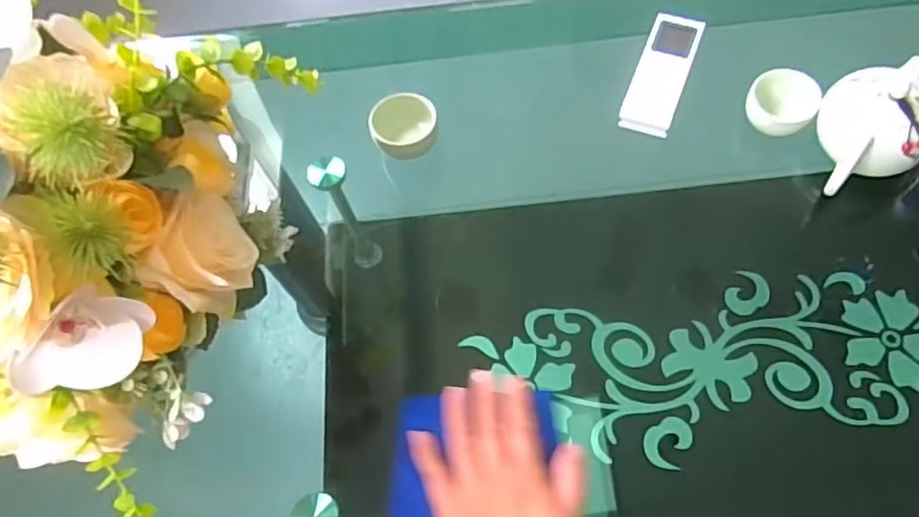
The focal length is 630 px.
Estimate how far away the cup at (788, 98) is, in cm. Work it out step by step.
Edges: (745, 102), (821, 102)
Actual size ≈ 6.5 cm
Size in pixels = 821 - 745 = 76 px
Distance = focal length × actual size / size in pixels = 630 × 6.5 / 76 = 53.9 cm
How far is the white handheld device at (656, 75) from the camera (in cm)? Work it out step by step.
Edges: (680, 16), (638, 133)
Actual size ≈ 11.2 cm
Size in pixels = √((680 - 638)² + (133 - 16)²) = 124 px
Distance = focal length × actual size / size in pixels = 630 × 11.2 / 124 = 56.9 cm
